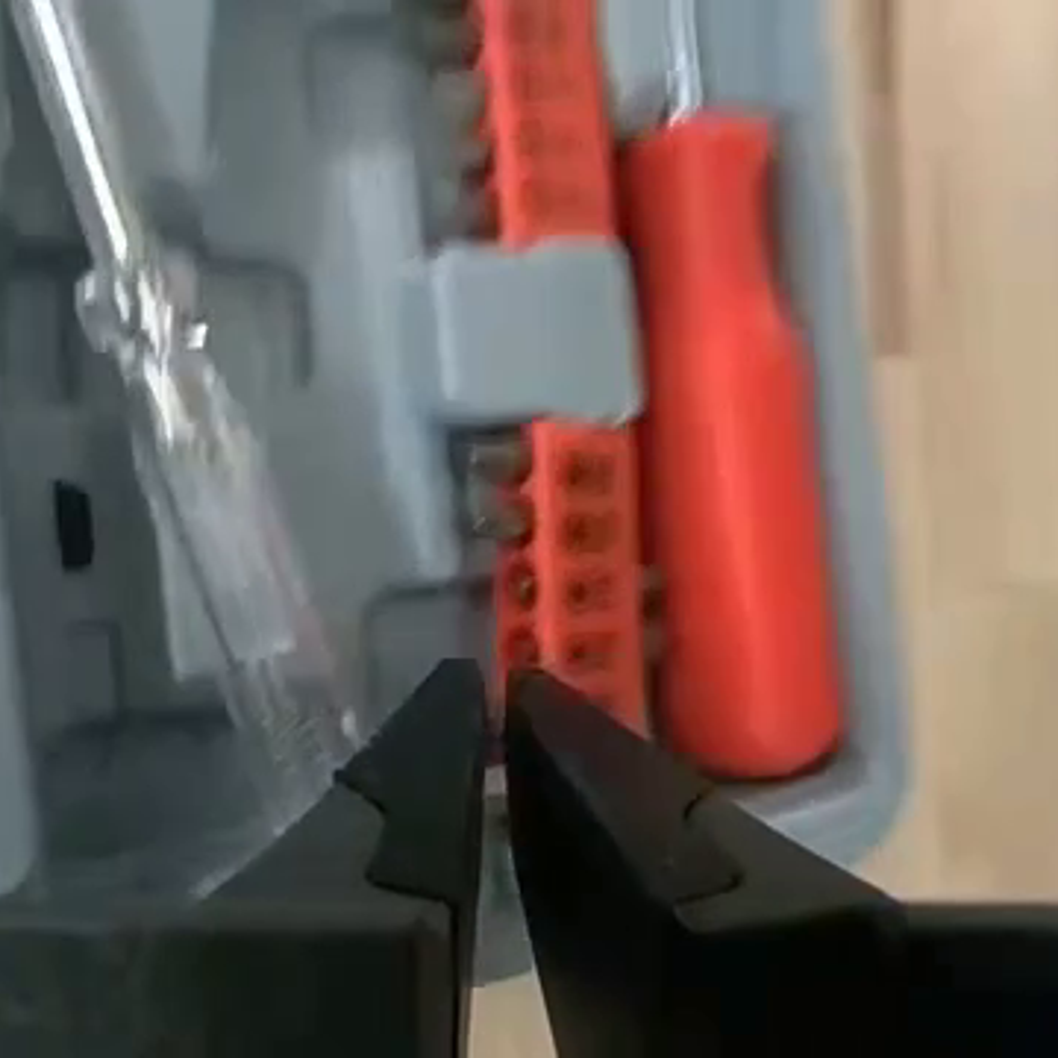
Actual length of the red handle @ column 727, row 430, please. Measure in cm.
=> ~8.7 cm
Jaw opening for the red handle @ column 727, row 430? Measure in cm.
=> ~2.3 cm
